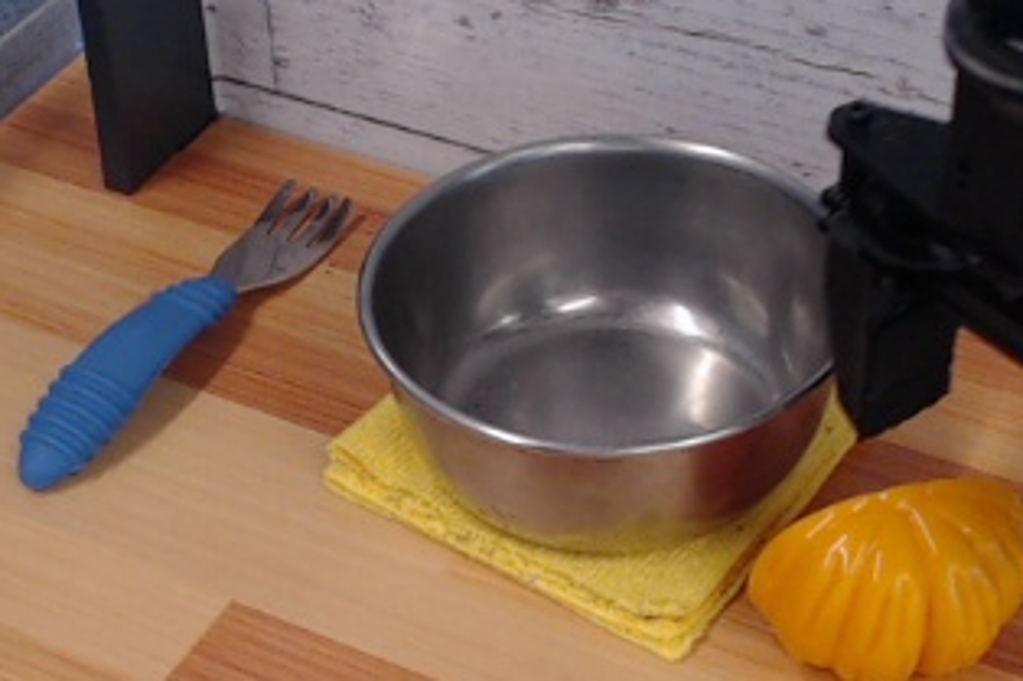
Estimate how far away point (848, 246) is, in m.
0.398
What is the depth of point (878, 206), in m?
0.398
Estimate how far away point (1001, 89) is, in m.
0.331
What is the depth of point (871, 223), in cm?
39.8
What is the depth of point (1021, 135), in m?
0.345
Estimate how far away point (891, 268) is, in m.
0.399
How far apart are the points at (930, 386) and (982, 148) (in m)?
0.089
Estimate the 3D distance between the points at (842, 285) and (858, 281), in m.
0.006
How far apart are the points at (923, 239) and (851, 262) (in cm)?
1.5
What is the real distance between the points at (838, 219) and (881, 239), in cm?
0.9
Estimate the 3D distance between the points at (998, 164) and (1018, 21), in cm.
3.0
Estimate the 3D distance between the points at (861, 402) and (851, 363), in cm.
1.0
